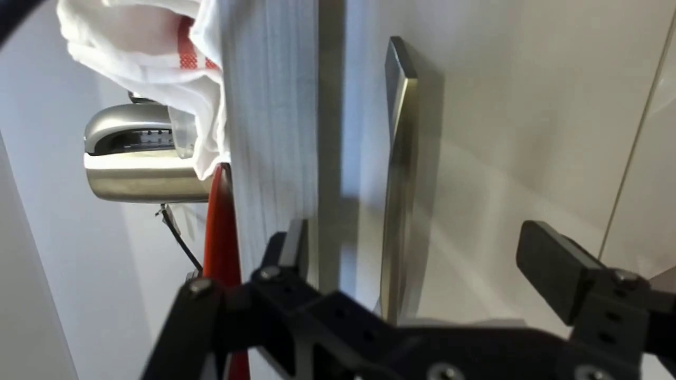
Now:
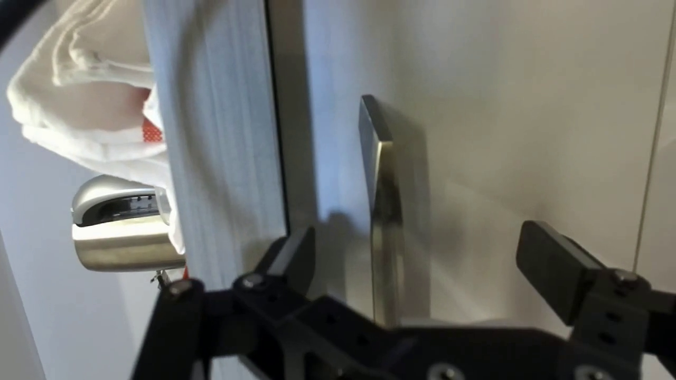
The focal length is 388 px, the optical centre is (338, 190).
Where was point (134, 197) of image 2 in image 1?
[144, 131]
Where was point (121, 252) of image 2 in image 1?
[131, 183]
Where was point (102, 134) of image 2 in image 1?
[143, 57]
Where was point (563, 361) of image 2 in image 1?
on the gripper
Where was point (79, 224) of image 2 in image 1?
[91, 153]
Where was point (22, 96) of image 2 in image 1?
[71, 14]
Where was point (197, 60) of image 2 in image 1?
out of view
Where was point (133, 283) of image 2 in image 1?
[138, 216]
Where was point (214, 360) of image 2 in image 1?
on the gripper
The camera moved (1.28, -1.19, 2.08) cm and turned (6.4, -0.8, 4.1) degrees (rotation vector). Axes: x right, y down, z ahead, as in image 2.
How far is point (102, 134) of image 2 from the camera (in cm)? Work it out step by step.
In image 1: (143, 57)
Lens distortion: small
Without the rotation = (143, 57) rotated by (-6.4, 0.8, -4.1) degrees = (148, 118)
Disparity in x = 148 - 102 = 46 px
Pixels from centre = 148 - 338 = -190 px
Depth = (focal length * move right - pixels from centre * move ahead) / disparity = (388 * 1.28 - (-190) * 2.08) / 46 = (496.64 - (-395.2)) / 46 = 891.84 / 46 = 19.4 cm
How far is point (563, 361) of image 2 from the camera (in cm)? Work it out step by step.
In image 1: it moves with the camera, so can't triangulate
Depth: about 7.6 cm
